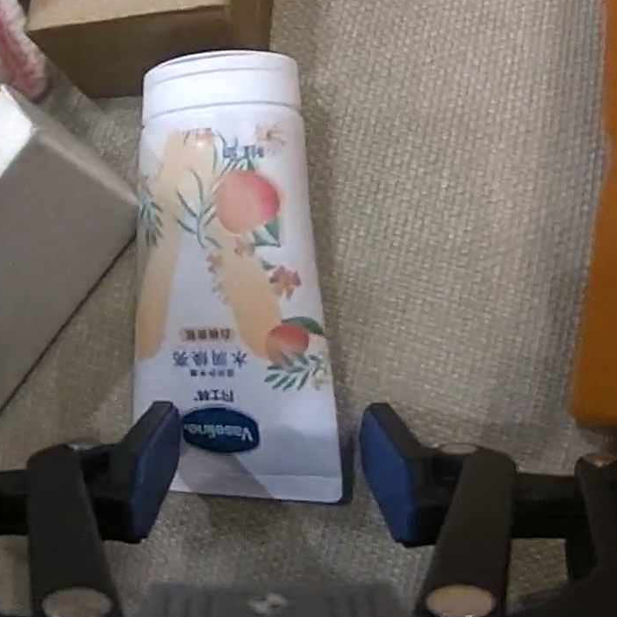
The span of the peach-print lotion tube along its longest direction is 4.2 inches.
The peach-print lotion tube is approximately 1.7 inches in width.
